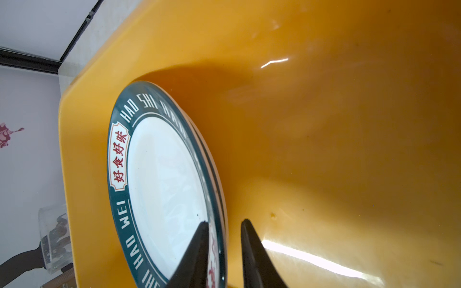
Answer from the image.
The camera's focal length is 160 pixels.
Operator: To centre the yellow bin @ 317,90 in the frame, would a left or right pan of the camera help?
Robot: Right
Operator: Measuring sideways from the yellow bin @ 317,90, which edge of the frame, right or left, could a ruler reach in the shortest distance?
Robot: Right
